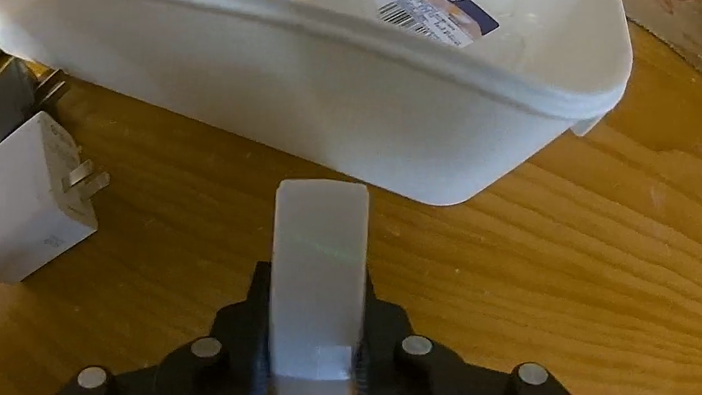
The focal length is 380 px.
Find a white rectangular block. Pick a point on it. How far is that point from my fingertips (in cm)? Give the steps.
Where the fingertips would meet: at (315, 280), depth ≈ 12.9 cm
White rectangular block: at (318, 294), depth ≈ 8.5 cm
Ahead = object depth − fingertip depth = 8.5 − 12.9 = -4.4 cm
Right of the fingertips ≈ 0.0 cm
Down from the fingertips ≈ -0.9 cm
Distance = √(ahead² + right² + down²) = √((-4.4)² + 0.0² + (-0.9)²) = 4.5 cm
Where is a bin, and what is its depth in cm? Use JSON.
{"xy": [306, 83], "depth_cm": 8.7}
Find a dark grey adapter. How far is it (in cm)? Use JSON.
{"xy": [13, 102], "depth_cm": 14.2}
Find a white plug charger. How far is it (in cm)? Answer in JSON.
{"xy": [26, 195], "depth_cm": 11.6}
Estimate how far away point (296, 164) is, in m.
0.146
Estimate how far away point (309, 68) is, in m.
0.080
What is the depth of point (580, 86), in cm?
5.8
